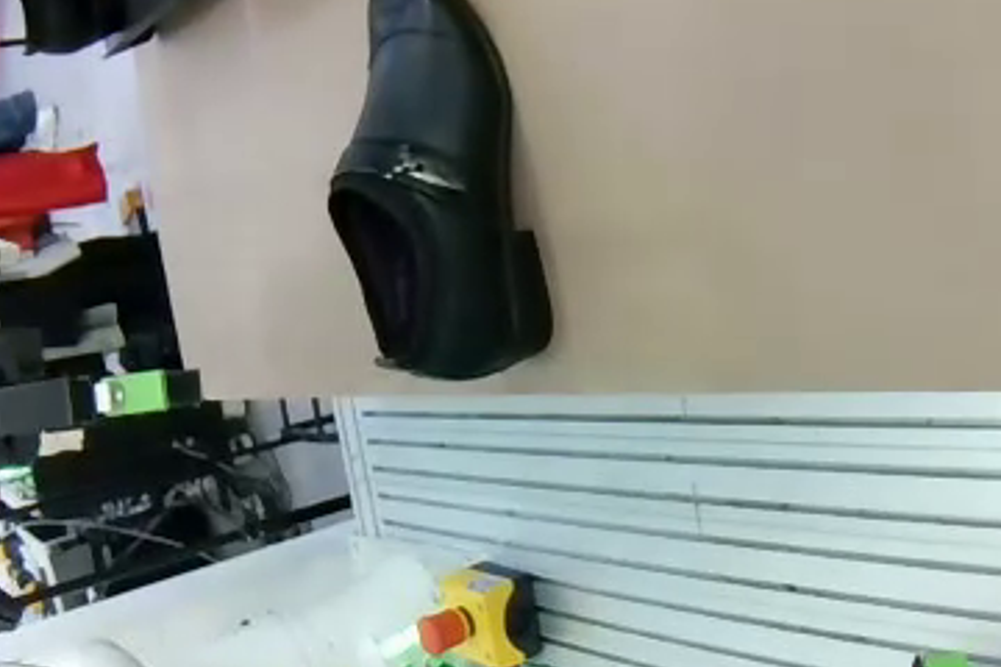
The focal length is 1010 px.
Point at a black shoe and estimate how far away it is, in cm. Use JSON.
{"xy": [421, 184], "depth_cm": 53.7}
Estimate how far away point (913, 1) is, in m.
0.39
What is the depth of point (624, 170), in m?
0.53
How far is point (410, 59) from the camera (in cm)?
55.7
